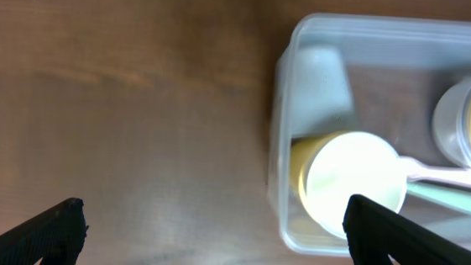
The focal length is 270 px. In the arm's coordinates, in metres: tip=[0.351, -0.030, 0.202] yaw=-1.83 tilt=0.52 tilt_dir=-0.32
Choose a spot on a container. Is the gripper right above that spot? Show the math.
Container: at (404, 46)
Going straight down, the gripper lands at: (201, 155)
Error right in the image ≈ 0.186 m
Error up in the image ≈ 0.106 m
Image right, in the arm's axes = (cos(yaw), sin(yaw)) = (cos(-1.83), sin(-1.83)) = (-0.256, -0.967)
Image up, in the arm's axes = (-sin(yaw), cos(yaw)) = (0.967, -0.256)
Move = error right × image right + error up × image up = 0.186 × (-0.256, -0.967) + 0.106 × (0.967, -0.256) = (0.055, -0.207) m
Goal = tip + move = (0.351, -0.030) + (0.055, -0.207) = (0.406, -0.237) m
Distance to move = √(0.055² + (-0.207)²) = 0.214 m
Lined up (within 0.02 m)? 0.214 ≥ 0.02, so no
